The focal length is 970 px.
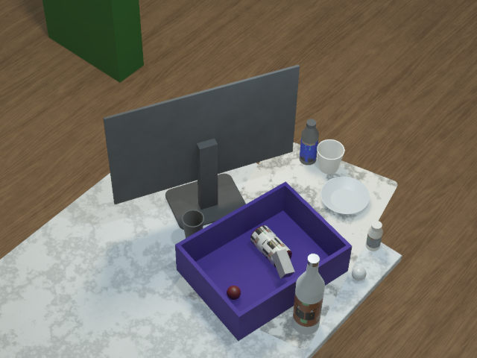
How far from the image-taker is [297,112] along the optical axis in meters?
4.585

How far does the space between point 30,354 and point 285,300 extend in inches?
27.86

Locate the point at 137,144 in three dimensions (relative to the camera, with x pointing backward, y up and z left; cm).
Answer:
(-267.3, 9.6, 27.9)

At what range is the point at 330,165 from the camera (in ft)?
9.922

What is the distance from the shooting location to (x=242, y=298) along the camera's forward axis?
2.748 m

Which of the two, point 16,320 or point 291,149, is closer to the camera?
point 16,320

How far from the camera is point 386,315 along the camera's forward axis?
3837mm

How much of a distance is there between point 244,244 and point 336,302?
329 mm

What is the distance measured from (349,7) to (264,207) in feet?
8.147

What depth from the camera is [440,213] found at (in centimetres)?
418.7

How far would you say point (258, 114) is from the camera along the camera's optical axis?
278.1 centimetres

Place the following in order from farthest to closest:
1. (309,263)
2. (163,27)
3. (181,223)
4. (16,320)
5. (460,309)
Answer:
(163,27)
(460,309)
(181,223)
(16,320)
(309,263)

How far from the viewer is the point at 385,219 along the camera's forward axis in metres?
4.161

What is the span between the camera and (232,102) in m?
2.702

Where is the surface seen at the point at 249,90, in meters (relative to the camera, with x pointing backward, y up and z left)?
(-2.694, 0.246, -0.030)

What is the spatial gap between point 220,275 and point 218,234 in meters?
0.119

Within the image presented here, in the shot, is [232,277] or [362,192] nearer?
[232,277]
